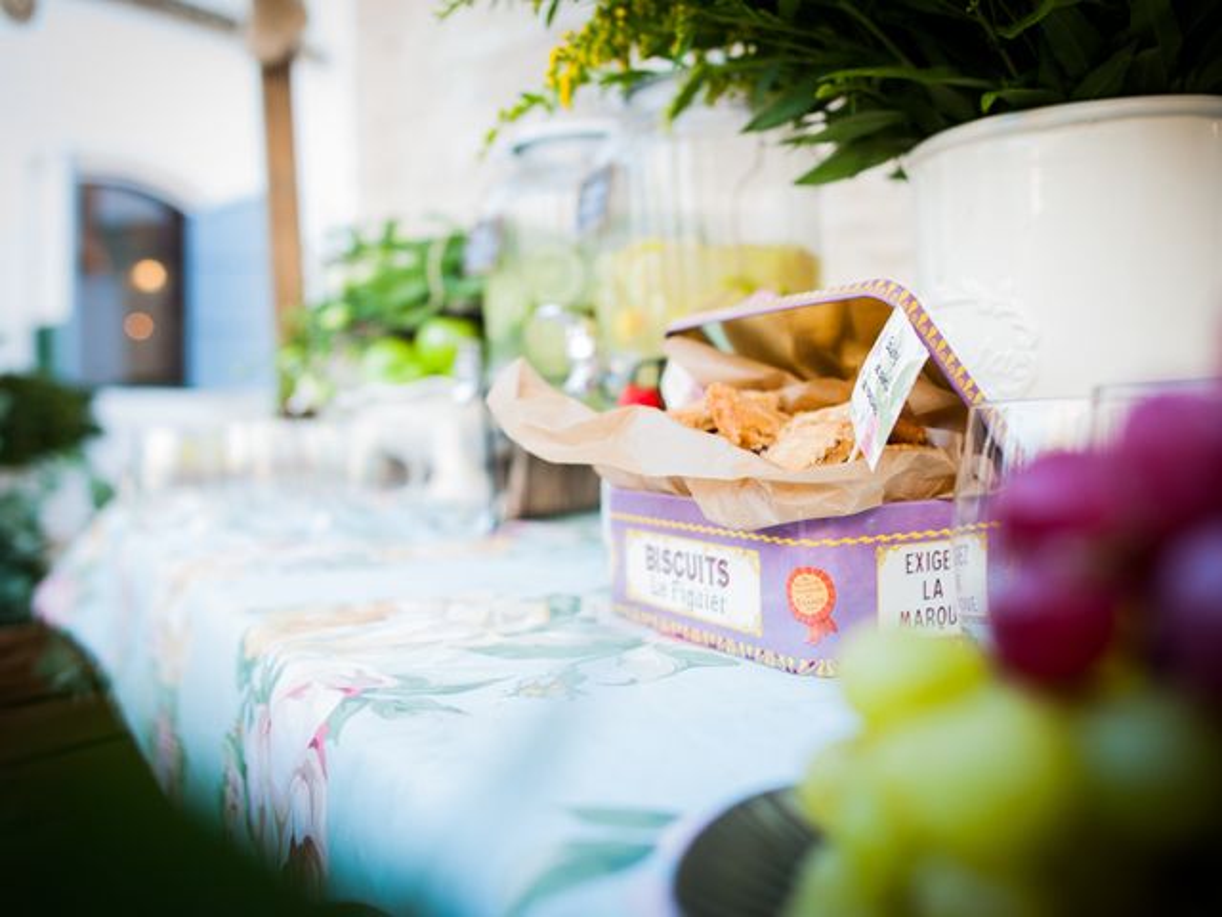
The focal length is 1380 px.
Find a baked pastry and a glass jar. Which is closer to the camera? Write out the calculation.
Baked pastry: pixel (827, 438), depth ≈ 66.4 cm
Glass jar: pixel (697, 224), depth ≈ 115.4 cm
Comparison: 66.4 < 115.4
Closer: baked pastry
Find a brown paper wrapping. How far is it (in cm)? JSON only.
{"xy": [707, 453], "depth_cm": 64.4}
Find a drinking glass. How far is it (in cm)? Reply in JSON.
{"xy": [988, 478], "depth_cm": 56.0}
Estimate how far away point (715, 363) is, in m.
0.783
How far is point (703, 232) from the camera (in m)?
1.147
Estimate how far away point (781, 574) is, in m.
0.649
